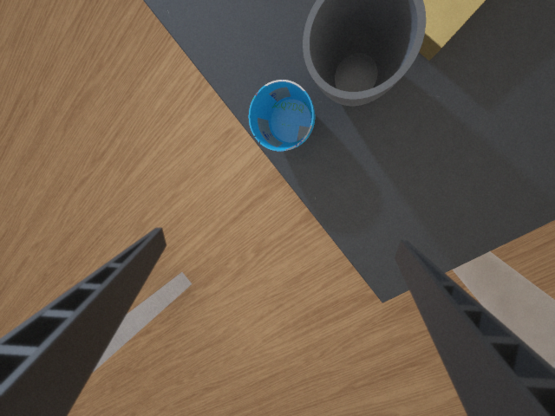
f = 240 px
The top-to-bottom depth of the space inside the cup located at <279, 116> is 4.7 centimetres.
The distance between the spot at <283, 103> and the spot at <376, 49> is 10.2 centimetres.
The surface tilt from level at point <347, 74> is 0 deg.
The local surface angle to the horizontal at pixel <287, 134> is 0 deg.
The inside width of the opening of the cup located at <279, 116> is 6.1 centimetres.
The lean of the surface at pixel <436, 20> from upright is 90 deg.
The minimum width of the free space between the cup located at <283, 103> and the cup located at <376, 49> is 1.2 centimetres.
